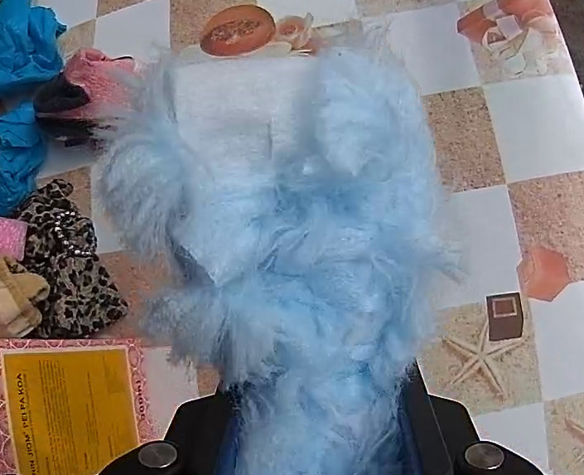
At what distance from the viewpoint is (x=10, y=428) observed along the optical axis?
17.9 cm

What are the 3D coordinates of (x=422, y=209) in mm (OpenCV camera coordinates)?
(24, -5, 91)

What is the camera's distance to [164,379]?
11.90 inches

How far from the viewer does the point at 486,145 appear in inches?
11.12

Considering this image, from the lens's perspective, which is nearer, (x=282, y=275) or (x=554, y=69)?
(x=282, y=275)

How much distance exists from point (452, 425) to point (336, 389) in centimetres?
2.4

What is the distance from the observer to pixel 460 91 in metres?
0.29

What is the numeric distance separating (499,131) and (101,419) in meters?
0.28

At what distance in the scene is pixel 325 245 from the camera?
0.09 metres

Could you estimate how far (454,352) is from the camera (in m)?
0.27

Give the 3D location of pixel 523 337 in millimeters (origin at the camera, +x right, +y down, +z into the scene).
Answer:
(128, 57, 260)

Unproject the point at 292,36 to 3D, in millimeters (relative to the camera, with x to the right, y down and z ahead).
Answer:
(-1, -132, 321)

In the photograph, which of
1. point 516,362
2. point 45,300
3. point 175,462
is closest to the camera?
point 175,462

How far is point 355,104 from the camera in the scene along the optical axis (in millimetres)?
84

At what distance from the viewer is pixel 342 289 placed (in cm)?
8.7

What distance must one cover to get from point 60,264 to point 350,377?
0.26 meters

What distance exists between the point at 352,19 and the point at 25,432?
30.2 cm

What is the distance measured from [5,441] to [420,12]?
0.33 meters

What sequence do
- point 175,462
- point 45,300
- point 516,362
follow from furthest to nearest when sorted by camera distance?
point 45,300 → point 516,362 → point 175,462

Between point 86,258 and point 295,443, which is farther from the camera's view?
point 86,258

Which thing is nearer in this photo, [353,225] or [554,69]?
[353,225]

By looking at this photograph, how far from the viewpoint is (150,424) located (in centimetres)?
29.7
